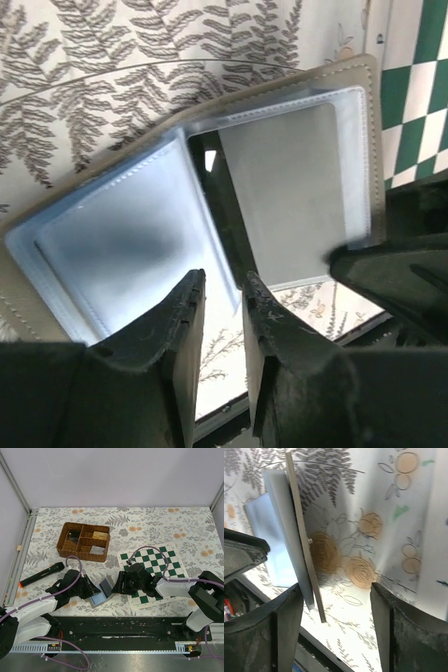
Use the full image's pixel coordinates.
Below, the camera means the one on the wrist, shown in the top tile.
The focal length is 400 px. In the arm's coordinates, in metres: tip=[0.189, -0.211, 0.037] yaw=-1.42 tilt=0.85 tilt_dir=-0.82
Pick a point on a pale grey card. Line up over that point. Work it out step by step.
Pale grey card: pixel (298, 187)
Going straight down, the gripper lands at: (191, 261)
Gap right in the image: about 0.041 m
Gap up in the image: about 0.027 m
Image right, in the arm's axes = (cos(yaw), sin(yaw)) = (cos(-1.42), sin(-1.42)) = (0.150, -0.989)
Image up, in the arm's axes = (-sin(yaw), cos(yaw)) = (0.989, 0.150)
Move = gap right * image right + gap up * image up = 0.041 * (0.150, -0.989) + 0.027 * (0.989, 0.150) = (0.033, -0.036) m
Goal = tip + move = (0.189, -0.211) + (0.033, -0.036) = (0.222, -0.247) m
Length of the move = sqrt(0.033^2 + (-0.036)^2) = 0.049 m
Lined up before the move (within 0.02 m)? 0.049 >= 0.02, so no
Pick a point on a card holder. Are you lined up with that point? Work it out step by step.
Card holder: pixel (111, 225)
Going straight down, the gripper lands at: (191, 261)
Gap right in the image: about -0.030 m
Gap up in the image: about 0.024 m
Image right, in the arm's axes = (cos(yaw), sin(yaw)) = (cos(-1.42), sin(-1.42)) = (0.150, -0.989)
Image up, in the arm's axes = (-sin(yaw), cos(yaw)) = (0.989, 0.150)
Move = gap right * image right + gap up * image up = -0.030 * (0.150, -0.989) + 0.024 * (0.989, 0.150) = (0.019, 0.033) m
Goal = tip + move = (0.189, -0.211) + (0.019, 0.033) = (0.208, -0.178) m
Length of the move = sqrt(0.019^2 + 0.033^2) = 0.038 m
Lined up (within 0.02 m)? 0.038 >= 0.02, so no
